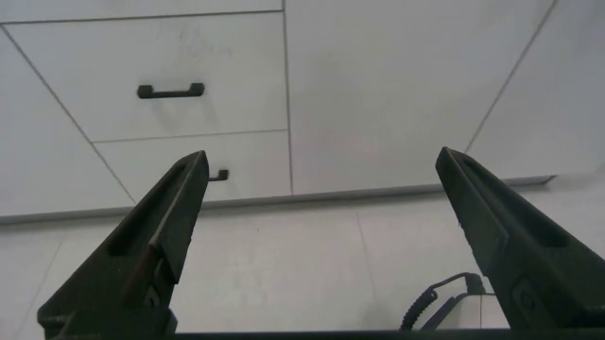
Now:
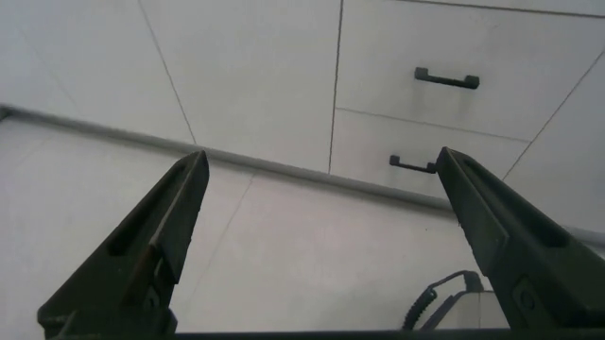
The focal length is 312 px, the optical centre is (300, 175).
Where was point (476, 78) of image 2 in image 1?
[200, 85]
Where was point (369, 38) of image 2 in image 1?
[65, 65]
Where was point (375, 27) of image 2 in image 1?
[62, 53]
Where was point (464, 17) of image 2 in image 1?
[143, 25]
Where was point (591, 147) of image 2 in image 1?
[346, 120]
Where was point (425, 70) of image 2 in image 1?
[149, 87]
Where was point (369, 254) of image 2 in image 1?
[202, 277]
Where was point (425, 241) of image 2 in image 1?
[260, 243]
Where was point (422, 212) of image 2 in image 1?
[255, 213]
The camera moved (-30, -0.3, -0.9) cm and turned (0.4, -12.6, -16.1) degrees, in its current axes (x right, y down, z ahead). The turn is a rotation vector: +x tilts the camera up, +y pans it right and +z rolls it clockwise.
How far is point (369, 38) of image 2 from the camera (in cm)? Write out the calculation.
Same point in image 1: (65, 65)
Lens distortion: small
With the camera's turn undone = (65, 65) rotated by (-0.4, 12.6, 16.1) degrees = (191, 35)
Disparity in x = 191 - 369 = -178 px
Pixels from centre = 191 - 300 = -109 px
Depth = (focal length * move right - pixels from centre * move ahead) / disparity = (312 * (-30) - (-109) * (-0.9)) / (-178) = (-9360 - 98.1) / (-178) = -9458.1 / (-178) = 53.1 cm
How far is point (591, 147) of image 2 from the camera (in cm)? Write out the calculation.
Same point in image 1: (346, 120)
Lens distortion: too large to triangulate
Depth by eye: about 56.1 cm
